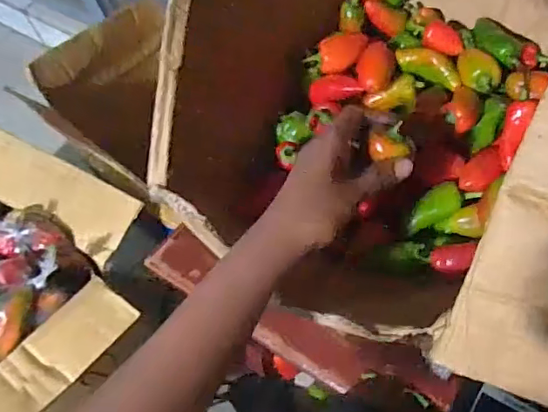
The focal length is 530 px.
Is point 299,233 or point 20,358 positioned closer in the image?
point 299,233

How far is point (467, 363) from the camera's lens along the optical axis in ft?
0.996

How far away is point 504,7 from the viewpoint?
1.865 feet

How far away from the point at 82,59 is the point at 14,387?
519mm

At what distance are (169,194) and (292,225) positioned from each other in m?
0.126

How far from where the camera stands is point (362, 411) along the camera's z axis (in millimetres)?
538

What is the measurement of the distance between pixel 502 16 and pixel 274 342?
44.7 cm

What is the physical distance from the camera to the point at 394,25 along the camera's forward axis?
604 millimetres

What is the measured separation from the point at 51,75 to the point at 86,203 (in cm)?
24.4

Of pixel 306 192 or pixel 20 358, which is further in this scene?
pixel 20 358

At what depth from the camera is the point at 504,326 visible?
0.287 m

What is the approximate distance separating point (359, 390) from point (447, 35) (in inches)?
15.39

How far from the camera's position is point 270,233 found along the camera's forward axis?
1.118 feet

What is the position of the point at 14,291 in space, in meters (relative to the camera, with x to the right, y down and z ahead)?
(-0.313, 0.109, 0.757)

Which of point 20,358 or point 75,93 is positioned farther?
point 75,93

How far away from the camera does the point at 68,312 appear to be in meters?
0.766

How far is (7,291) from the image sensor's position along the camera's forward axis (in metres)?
0.756

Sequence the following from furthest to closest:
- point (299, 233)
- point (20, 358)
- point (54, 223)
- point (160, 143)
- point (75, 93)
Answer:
point (75, 93)
point (54, 223)
point (20, 358)
point (160, 143)
point (299, 233)

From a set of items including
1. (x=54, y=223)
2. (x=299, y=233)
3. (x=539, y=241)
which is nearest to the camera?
(x=539, y=241)

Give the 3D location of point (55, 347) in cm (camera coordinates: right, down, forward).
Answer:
(-26.5, 18.1, 75.1)

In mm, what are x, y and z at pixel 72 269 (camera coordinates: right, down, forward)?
(-255, 85, 783)

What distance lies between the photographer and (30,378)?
2.415 feet

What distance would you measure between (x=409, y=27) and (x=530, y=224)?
1.254ft
